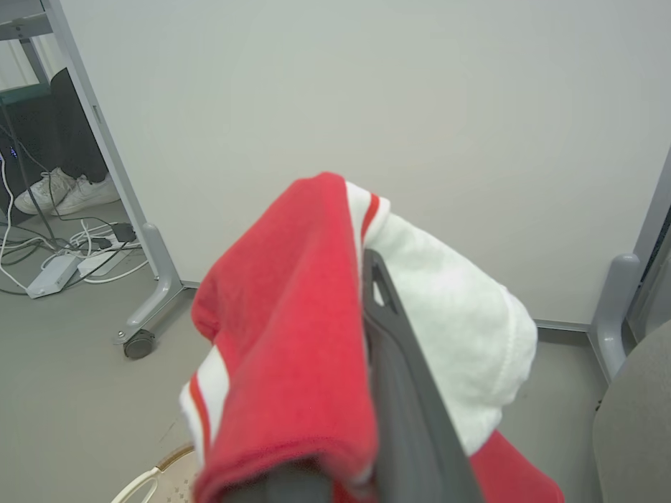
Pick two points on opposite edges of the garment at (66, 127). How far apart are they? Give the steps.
Real size ≈ 38.6 cm
Opposite edges: (50, 87), (87, 179)
Size in pixels = √((87 - 50)² + (179 - 87)²) = 99 px
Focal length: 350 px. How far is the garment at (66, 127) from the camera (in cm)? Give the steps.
Distance from the camera = focal length × real size / size in pixels = 350 × 38.6 / 99 = 136.5 cm
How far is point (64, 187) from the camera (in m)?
1.450
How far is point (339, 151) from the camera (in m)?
0.588
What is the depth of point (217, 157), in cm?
65.6
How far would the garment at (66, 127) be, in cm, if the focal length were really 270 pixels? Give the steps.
Distance from the camera = focal length × real size / size in pixels = 270 × 38.6 / 99 = 105.3 cm
